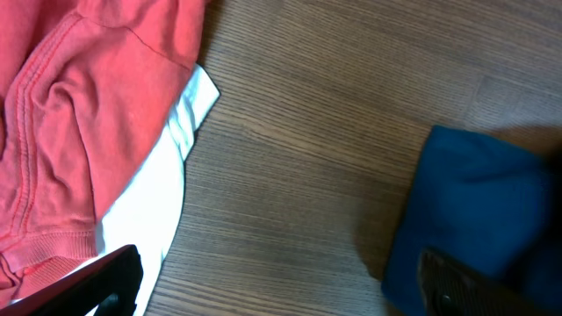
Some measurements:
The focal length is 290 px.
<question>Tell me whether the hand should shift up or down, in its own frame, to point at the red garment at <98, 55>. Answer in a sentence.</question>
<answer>Move up.</answer>
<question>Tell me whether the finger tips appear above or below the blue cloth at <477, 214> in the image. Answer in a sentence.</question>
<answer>The finger tips appear below the blue cloth at <477, 214> in the image.</answer>
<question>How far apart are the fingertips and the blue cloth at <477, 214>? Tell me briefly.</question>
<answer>Approximately 20.7 cm.</answer>
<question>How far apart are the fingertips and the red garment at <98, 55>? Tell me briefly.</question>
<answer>Approximately 16.0 cm.</answer>
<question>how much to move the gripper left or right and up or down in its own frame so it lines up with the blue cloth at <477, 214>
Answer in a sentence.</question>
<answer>Go 15.8 cm to the right and 6.8 cm down.</answer>
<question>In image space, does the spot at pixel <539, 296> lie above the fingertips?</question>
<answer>No.</answer>
